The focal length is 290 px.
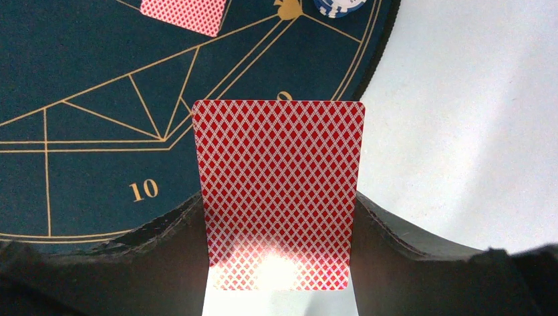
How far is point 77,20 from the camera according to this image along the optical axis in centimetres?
22.6

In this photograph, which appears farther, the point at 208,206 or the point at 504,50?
the point at 504,50

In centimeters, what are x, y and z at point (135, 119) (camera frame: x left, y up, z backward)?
(12.1, 3.2, -24.2)

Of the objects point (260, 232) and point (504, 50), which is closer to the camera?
point (260, 232)

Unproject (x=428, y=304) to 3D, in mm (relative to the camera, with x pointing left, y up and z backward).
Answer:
(-32, -32, -61)

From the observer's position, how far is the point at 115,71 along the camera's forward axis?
0.770ft

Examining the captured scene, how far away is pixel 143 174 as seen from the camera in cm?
24.9

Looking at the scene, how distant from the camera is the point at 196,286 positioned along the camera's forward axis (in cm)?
10.8

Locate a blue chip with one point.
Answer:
(338, 4)

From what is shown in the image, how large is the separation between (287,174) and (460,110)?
250 mm

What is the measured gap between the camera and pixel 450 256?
62mm

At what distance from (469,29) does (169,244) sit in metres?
0.321

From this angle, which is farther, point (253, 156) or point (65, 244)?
point (65, 244)

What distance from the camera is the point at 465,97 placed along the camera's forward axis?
28.0 centimetres

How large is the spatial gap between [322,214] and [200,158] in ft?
0.175

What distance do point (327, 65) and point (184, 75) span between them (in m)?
0.124

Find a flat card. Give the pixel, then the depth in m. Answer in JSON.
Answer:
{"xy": [278, 145], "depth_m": 0.109}

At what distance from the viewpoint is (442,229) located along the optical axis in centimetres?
29.9

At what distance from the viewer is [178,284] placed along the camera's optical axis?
0.296 feet
